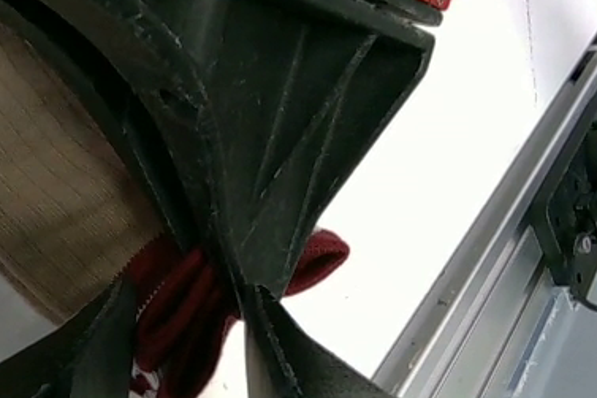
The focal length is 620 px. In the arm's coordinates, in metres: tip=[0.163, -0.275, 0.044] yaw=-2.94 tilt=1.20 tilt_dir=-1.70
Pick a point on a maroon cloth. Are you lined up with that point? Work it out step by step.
Maroon cloth: pixel (189, 313)
Spot straight below the gripper: (188, 294)
Gap right in the picture ≈ -0.003 m
Gap up in the picture ≈ -0.004 m
Picture right, in the arm's axes = (cos(yaw), sin(yaw)) = (cos(-2.94), sin(-2.94)) = (-0.980, -0.200)
Picture up, in the arm's axes = (-sin(yaw), cos(yaw)) = (0.200, -0.980)
Move = gap right × picture right + gap up × picture up = -0.003 × (-0.980, -0.200) + (-0.004) × (0.200, -0.980) = (0.002, 0.005) m
Target = tip + move = (0.163, -0.275) + (0.002, 0.005) = (0.165, -0.270) m
Distance to move = √(0.002² + 0.005²) = 0.005 m
Lined up (within 0.02 m)? 0.005 < 0.02, so yes
